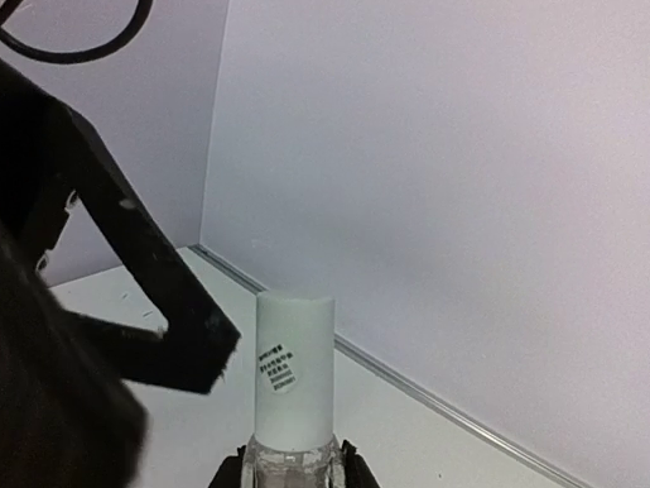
**Which object has the greater depth, pixel [592, 30] or the small bottle @ [292, 475]?**
pixel [592, 30]

**depth of pixel [634, 197]**
about 415mm

**Find the distance between the white cap @ [294, 368] and the small bottle @ [292, 475].**
about 22mm

**what is distance between pixel [410, 51] and pixel [534, 328]**
about 402mm

**Am I right that the white cap @ [294, 368] is closer to the camera than pixel [410, 51], or not? Return a boolean.**
true

**Tell me by how much pixel [263, 206] is farther from the camera than pixel [56, 226].**
about 686mm

**Estimate the camera's range to pixel [289, 477].**
about 77mm

